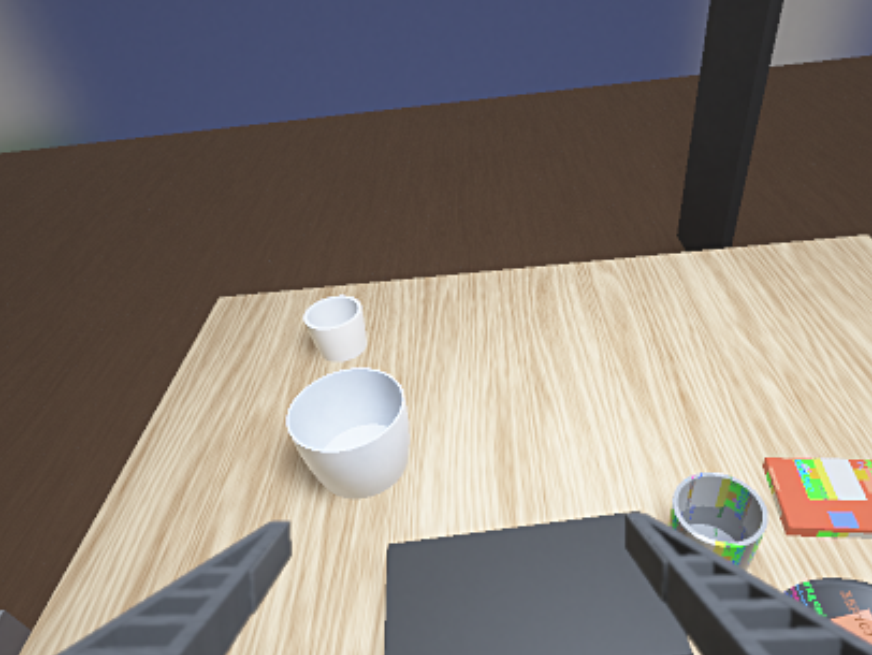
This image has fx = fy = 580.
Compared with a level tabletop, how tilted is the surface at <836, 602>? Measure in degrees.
20
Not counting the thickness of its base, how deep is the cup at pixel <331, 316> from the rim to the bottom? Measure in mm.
50
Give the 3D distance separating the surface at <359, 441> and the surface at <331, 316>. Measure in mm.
209
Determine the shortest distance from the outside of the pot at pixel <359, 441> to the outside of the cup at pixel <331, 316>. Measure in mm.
113
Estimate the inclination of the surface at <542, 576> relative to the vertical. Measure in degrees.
90
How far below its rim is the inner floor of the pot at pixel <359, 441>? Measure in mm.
70
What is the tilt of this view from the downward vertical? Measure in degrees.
54
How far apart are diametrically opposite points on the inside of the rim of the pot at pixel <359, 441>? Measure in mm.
105
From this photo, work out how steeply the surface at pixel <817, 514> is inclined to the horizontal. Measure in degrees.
0
